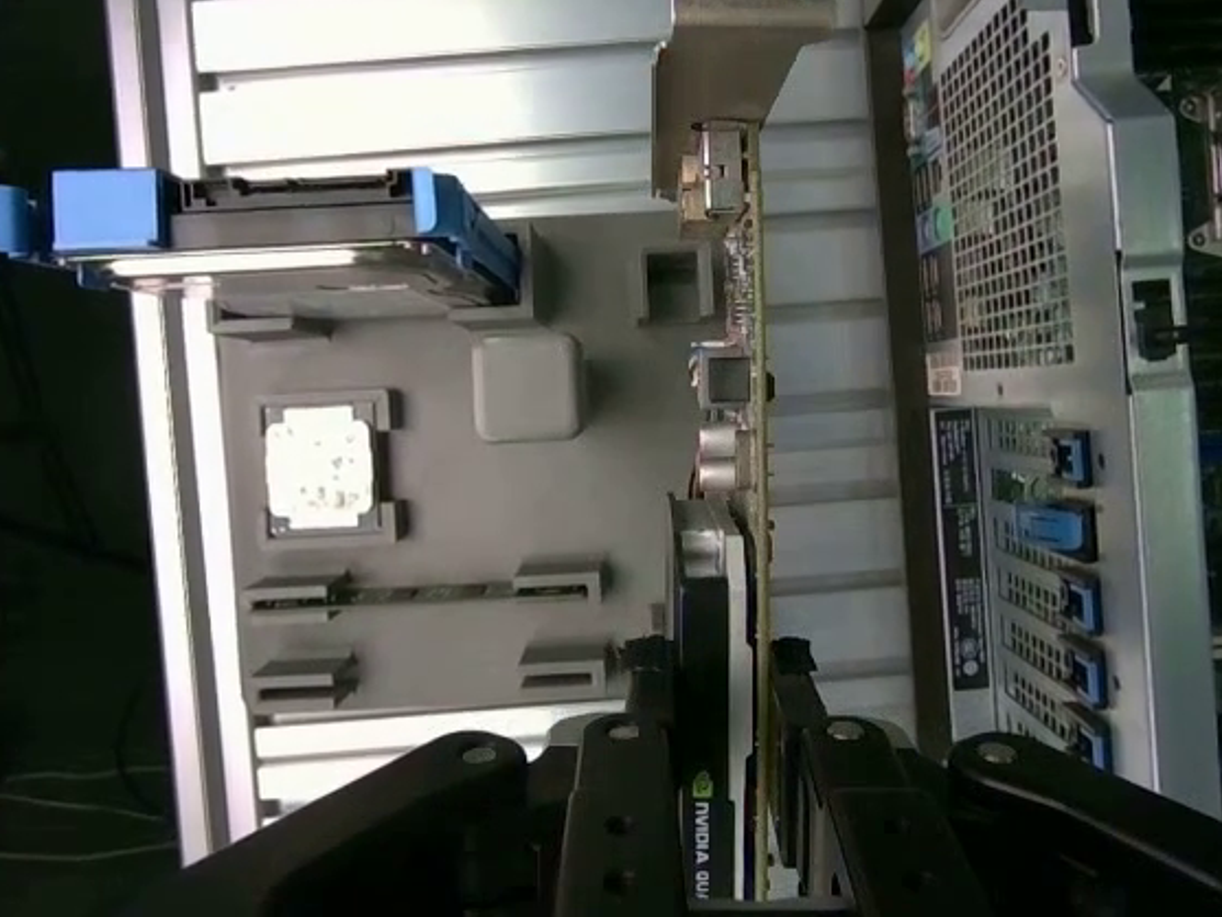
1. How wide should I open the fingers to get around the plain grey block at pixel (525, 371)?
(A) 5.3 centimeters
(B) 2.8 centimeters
(B) 2.8 centimeters
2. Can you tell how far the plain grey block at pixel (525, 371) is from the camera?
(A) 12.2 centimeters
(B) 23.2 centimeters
(B) 23.2 centimeters
